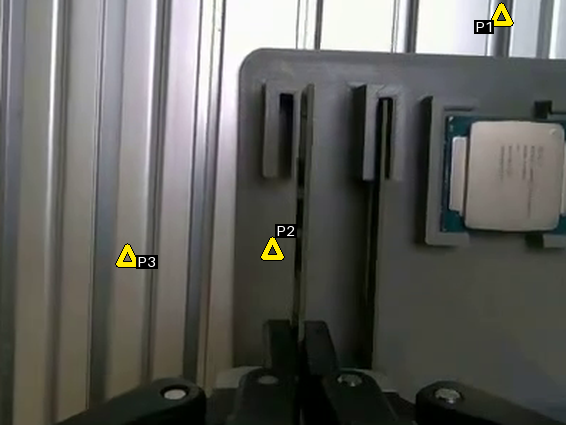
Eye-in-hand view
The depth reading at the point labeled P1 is 23.4 cm.
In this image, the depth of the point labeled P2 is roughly 22.7 cm.
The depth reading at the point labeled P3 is 22.9 cm.
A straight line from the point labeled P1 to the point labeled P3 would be 18.4 cm long.
